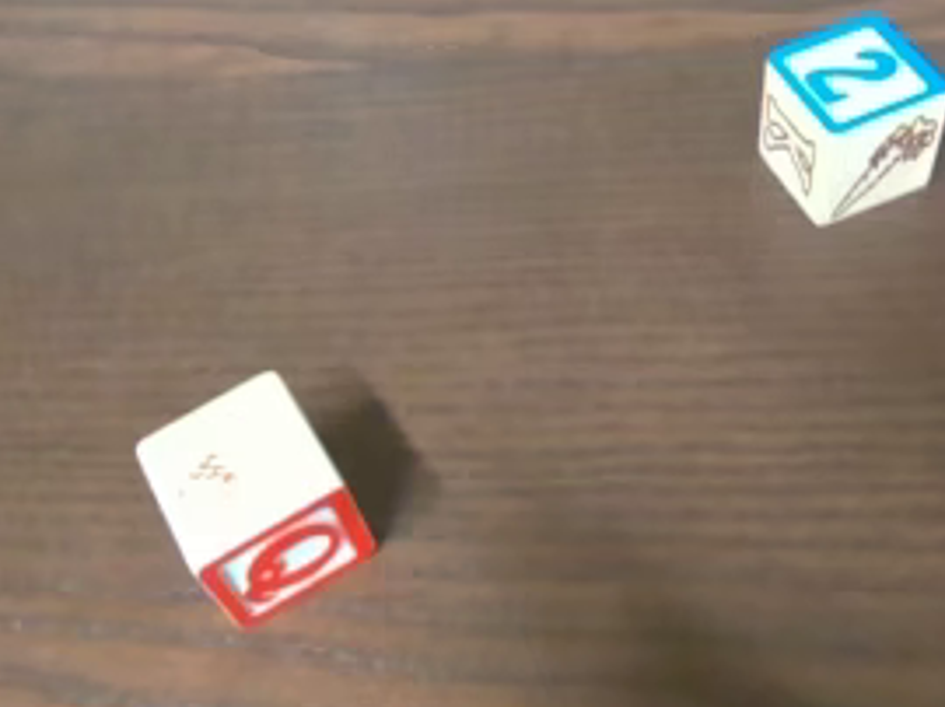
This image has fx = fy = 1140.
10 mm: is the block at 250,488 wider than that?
Yes
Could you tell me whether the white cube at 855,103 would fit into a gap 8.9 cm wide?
Yes
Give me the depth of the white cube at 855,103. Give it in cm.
23.8 cm.
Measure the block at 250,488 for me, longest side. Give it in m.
I'd guess 0.041 m.
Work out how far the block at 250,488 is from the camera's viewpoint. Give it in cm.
It's about 20.5 cm away.
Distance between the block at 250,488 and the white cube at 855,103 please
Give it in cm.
It's about 14.5 cm.
